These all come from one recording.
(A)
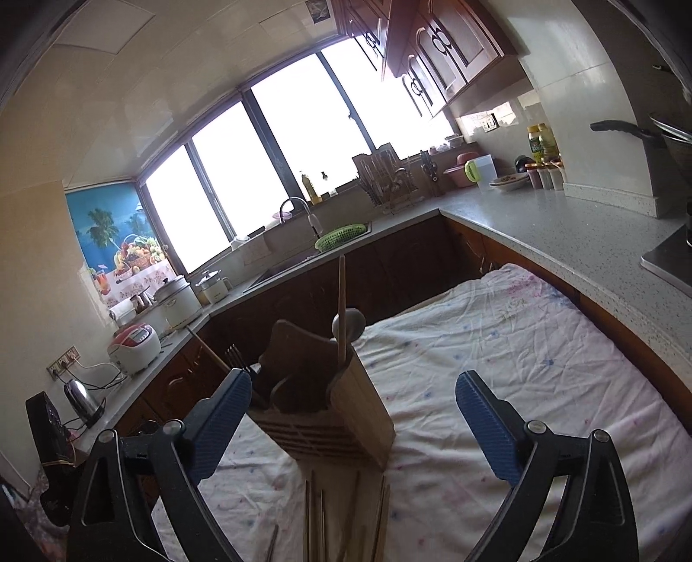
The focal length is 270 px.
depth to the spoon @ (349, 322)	0.25 m
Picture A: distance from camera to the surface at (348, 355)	0.25 m
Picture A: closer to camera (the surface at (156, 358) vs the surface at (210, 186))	the surface at (156, 358)
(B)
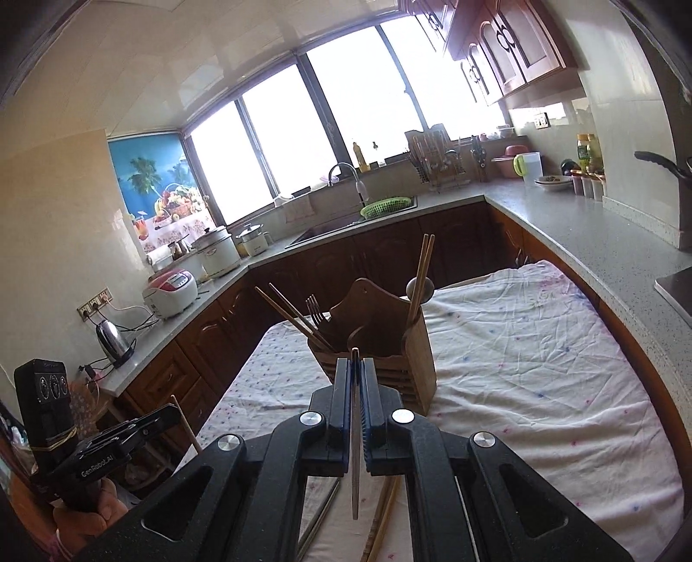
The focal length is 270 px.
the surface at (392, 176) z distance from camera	1.56 m
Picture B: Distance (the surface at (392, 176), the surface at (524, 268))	1.27 m
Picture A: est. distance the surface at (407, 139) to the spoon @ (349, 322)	1.80 m
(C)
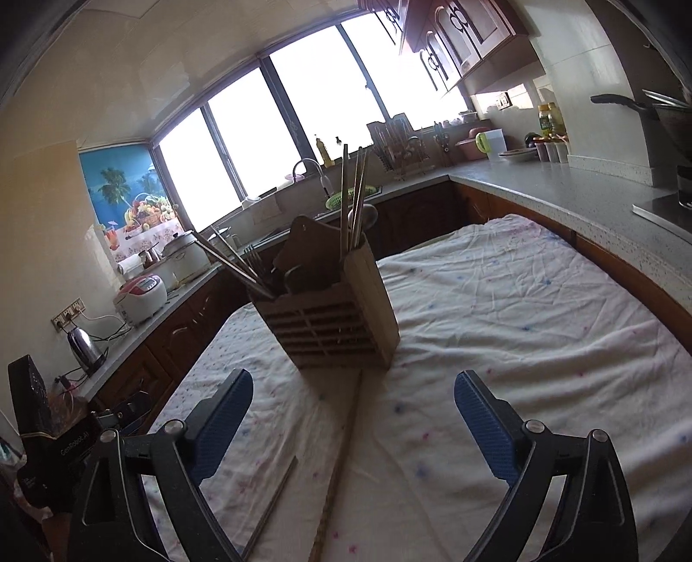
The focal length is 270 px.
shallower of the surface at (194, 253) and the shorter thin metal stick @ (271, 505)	the shorter thin metal stick @ (271, 505)
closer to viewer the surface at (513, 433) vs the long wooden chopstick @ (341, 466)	the surface at (513, 433)
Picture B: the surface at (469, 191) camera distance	1.16 m
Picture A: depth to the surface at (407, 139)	1.60 m
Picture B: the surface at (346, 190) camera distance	1.67 m
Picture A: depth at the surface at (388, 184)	1.40 m
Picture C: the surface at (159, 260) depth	1.49 m
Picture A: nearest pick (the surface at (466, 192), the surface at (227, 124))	the surface at (466, 192)
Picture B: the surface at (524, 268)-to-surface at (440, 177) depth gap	0.88 m
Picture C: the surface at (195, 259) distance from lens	1.41 m
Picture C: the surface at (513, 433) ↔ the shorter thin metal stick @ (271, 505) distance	0.21 m
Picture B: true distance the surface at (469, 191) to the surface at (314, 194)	1.04 m
